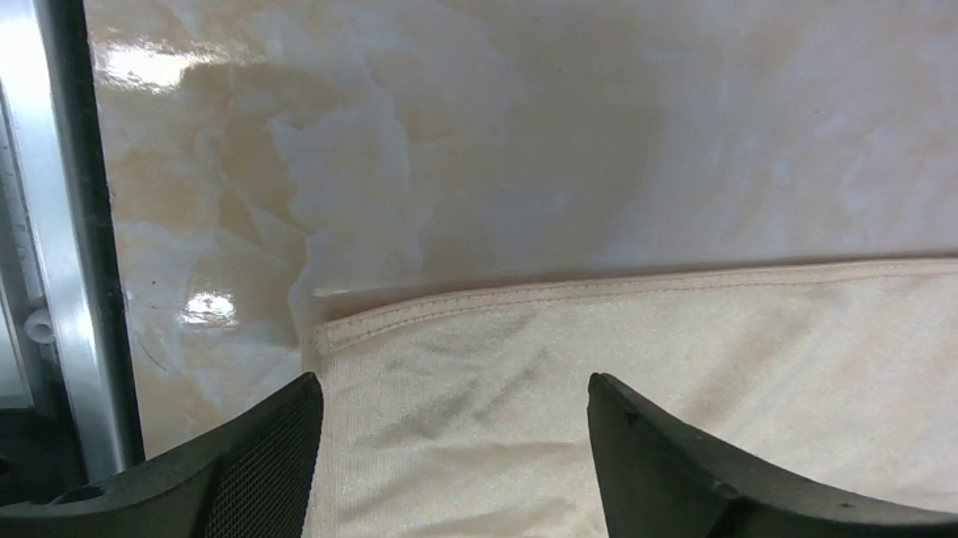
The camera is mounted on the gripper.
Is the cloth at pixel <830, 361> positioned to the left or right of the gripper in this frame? Hmm, right.
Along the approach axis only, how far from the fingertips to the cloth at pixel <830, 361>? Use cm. Roughly 3.8 centimetres.
